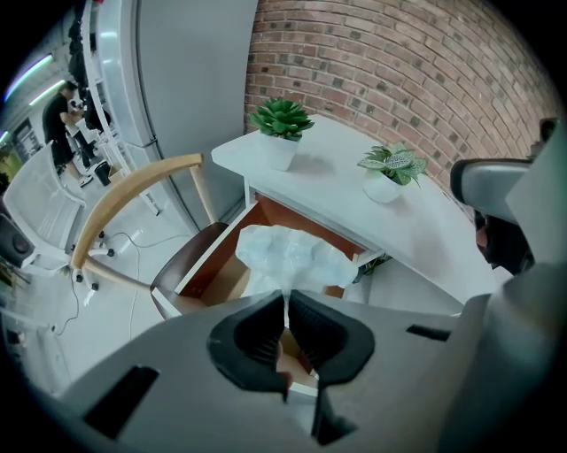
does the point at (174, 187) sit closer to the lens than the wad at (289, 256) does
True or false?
false
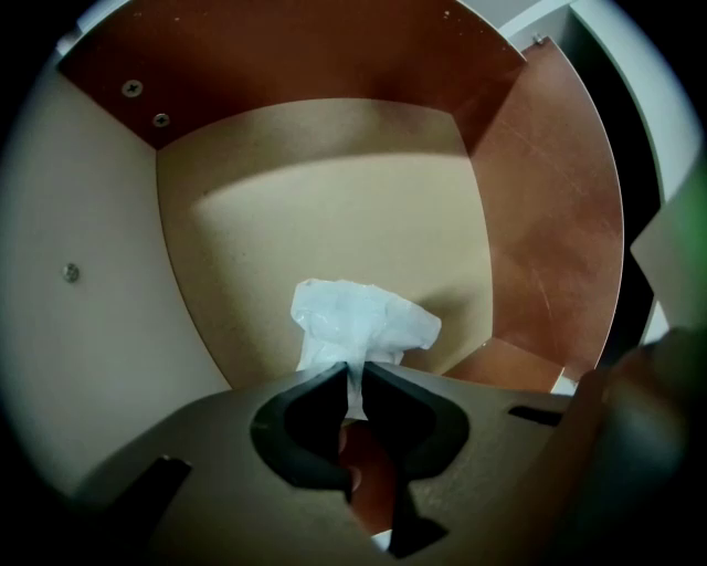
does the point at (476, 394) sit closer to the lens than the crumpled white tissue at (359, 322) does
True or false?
true
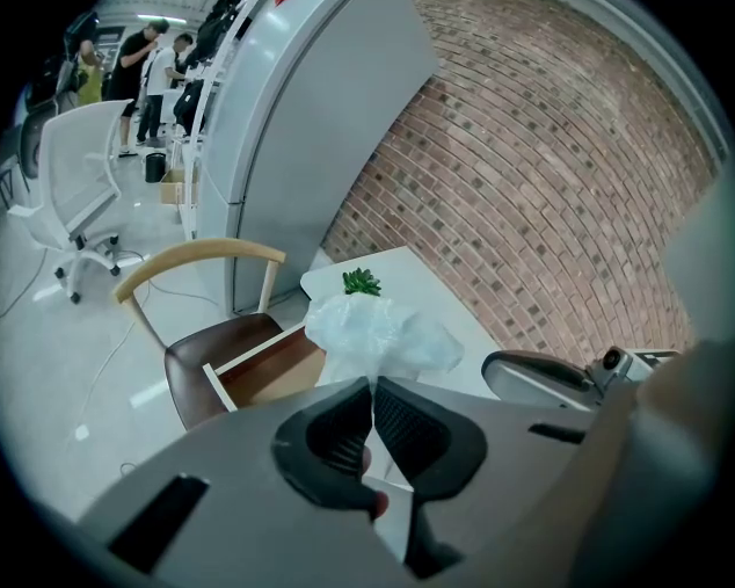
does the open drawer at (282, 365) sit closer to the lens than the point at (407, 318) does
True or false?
false
